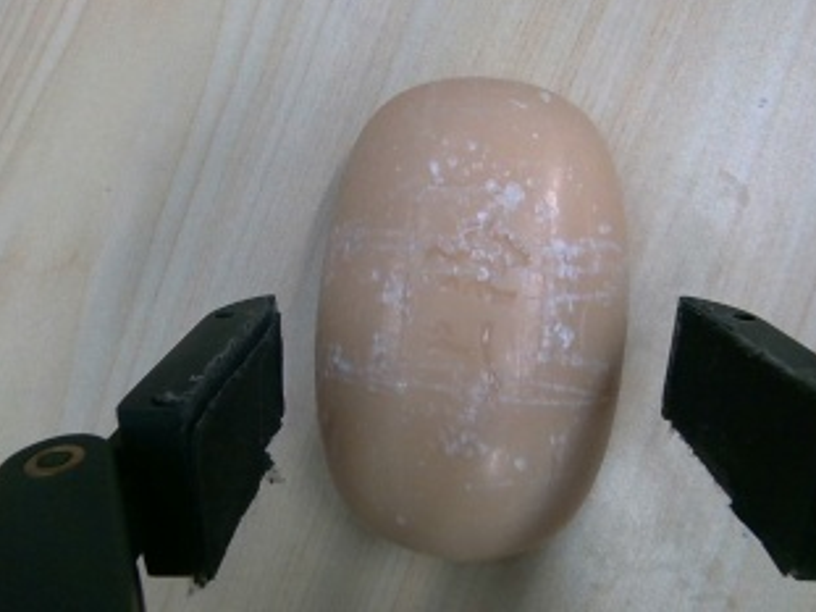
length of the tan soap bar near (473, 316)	0.091 m.
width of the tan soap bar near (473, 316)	0.056 m.
